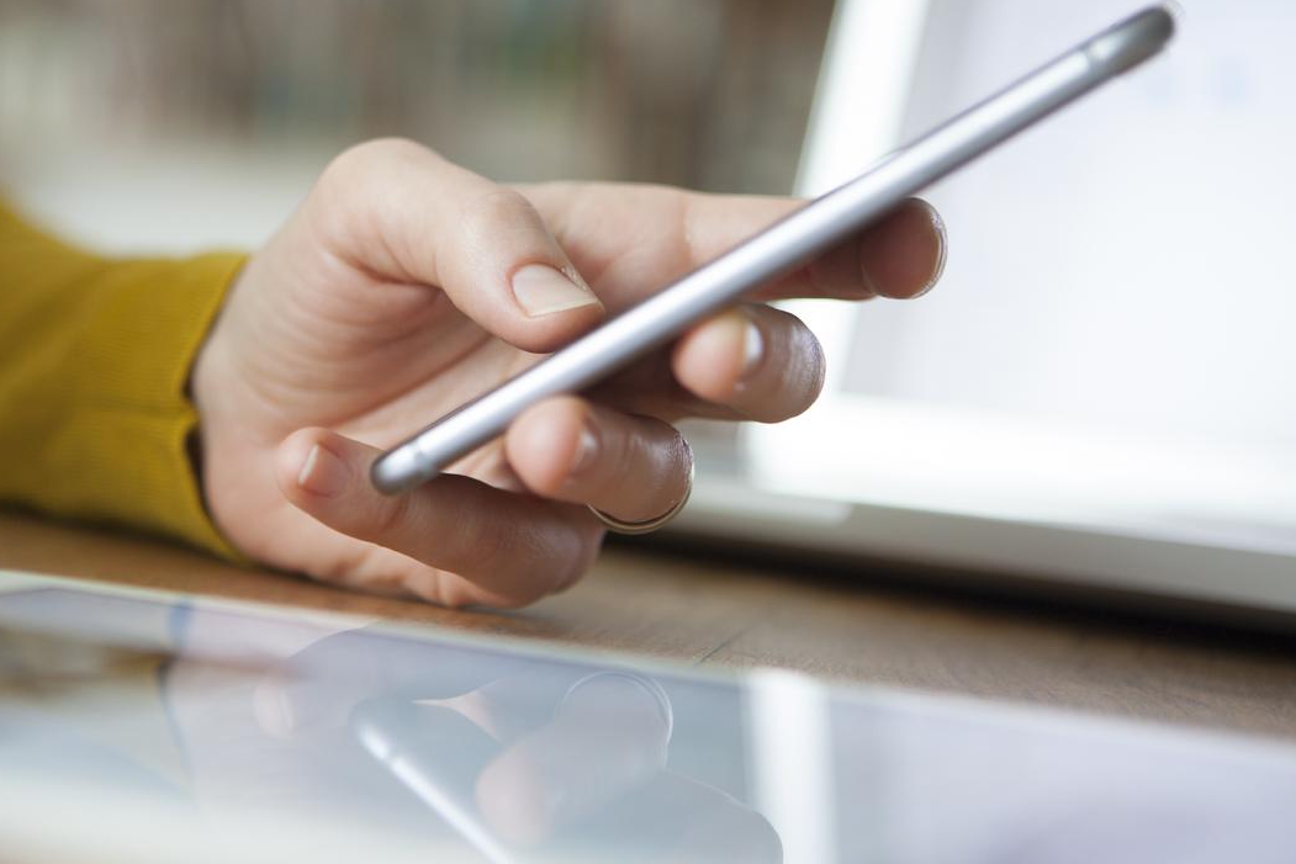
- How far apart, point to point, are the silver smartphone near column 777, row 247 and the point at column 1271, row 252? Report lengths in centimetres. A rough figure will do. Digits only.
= 20
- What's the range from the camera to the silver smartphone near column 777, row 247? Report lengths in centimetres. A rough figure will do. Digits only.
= 32
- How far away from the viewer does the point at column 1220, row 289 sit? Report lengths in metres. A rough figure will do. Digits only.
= 0.47
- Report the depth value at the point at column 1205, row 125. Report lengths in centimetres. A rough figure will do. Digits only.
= 47
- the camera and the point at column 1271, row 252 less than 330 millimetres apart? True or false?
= false
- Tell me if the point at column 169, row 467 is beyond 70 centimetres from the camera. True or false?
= false
